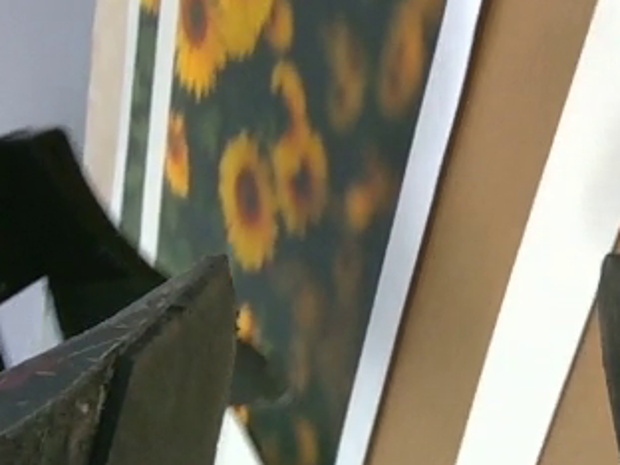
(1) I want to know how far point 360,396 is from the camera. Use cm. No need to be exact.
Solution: 29 cm
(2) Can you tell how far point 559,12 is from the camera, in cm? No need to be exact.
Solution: 19 cm
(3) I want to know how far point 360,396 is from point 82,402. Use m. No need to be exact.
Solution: 0.21 m
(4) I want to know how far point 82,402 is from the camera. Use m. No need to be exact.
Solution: 0.09 m
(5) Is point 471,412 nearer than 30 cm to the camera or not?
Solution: yes
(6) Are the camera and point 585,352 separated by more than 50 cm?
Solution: no
